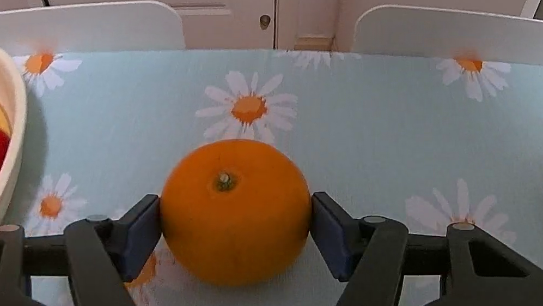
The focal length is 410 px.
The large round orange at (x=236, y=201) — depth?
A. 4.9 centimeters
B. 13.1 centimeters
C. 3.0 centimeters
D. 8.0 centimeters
B
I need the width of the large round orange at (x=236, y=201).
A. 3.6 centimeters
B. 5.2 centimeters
B
